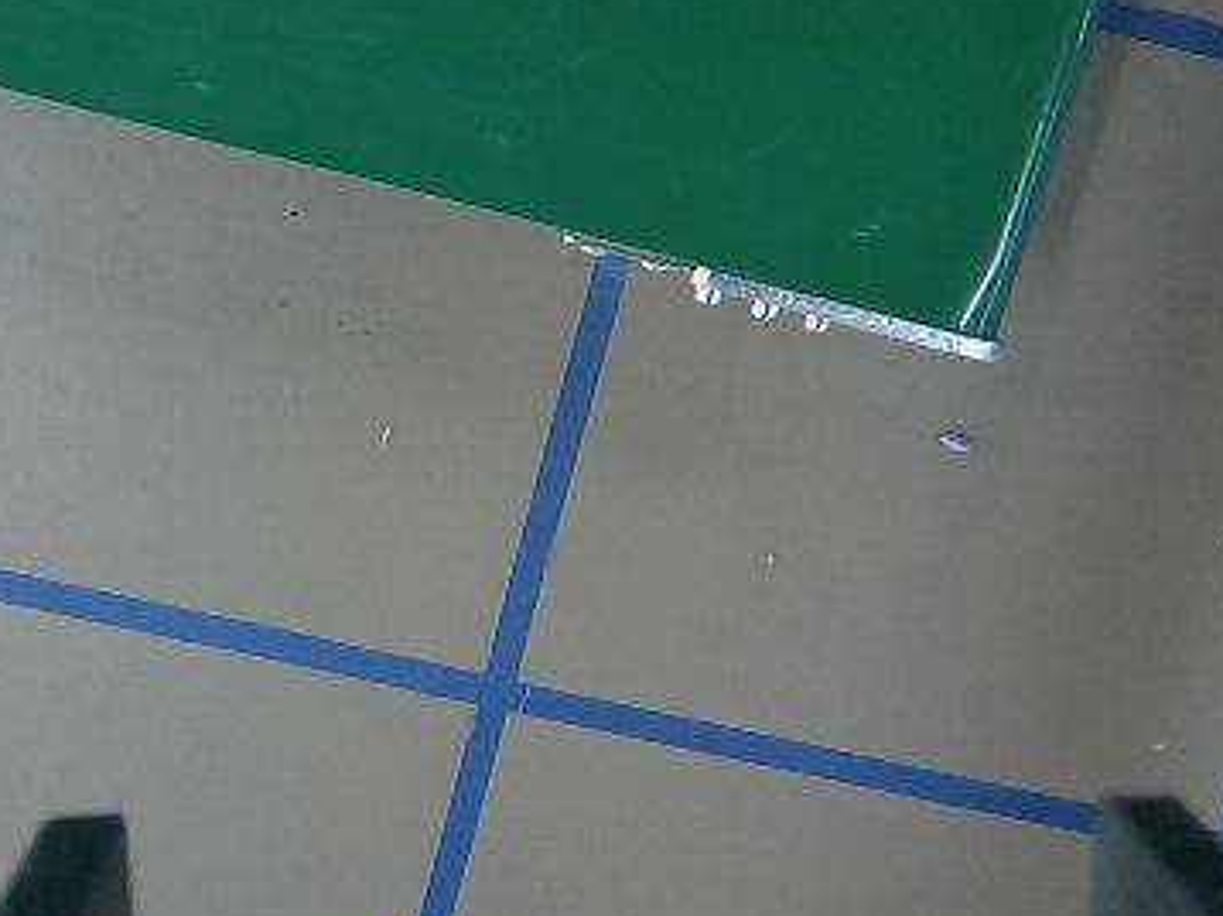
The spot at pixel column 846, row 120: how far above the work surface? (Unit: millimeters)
70mm
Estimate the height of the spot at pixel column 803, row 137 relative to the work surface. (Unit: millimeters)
71mm
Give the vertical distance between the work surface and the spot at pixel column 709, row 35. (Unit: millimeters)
70mm
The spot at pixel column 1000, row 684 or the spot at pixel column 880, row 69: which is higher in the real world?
the spot at pixel column 880, row 69
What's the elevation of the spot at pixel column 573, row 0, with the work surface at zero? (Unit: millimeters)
70mm
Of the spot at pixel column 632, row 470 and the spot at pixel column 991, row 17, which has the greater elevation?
the spot at pixel column 991, row 17
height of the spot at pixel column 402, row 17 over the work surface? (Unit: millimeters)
70mm
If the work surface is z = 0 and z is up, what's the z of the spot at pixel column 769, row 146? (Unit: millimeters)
71mm
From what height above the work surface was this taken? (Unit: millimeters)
450mm
